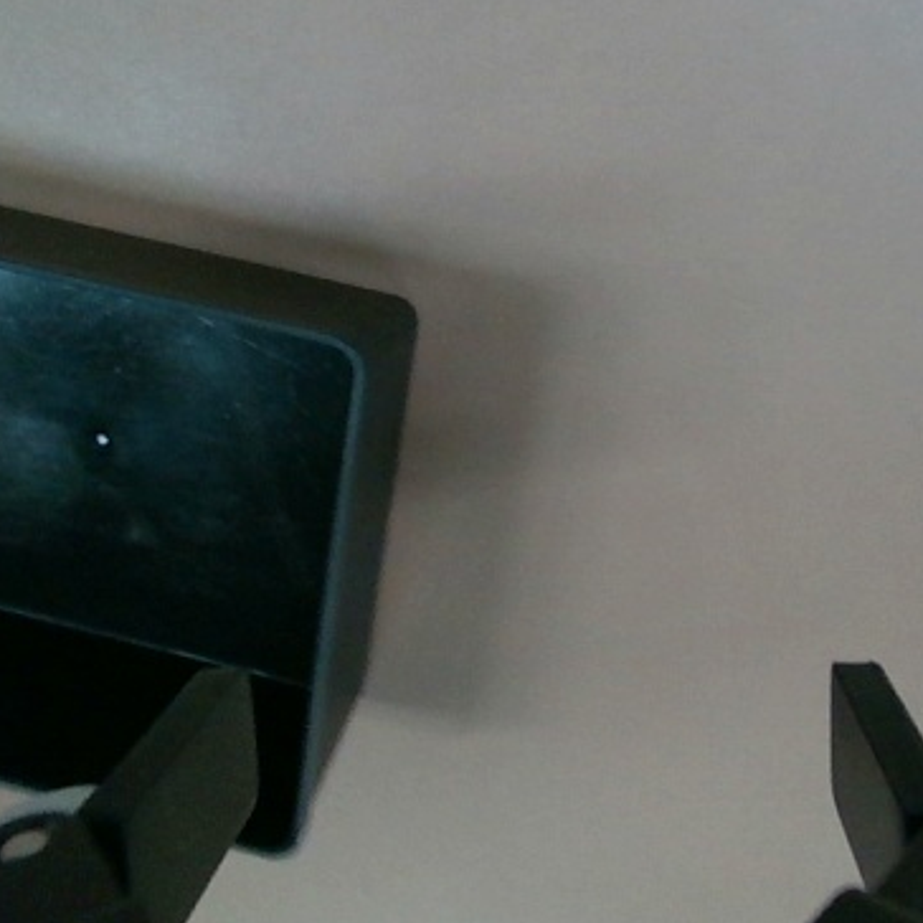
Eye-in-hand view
- end effector tip to the glossy black box near (97, 457) distance: 407 millimeters.
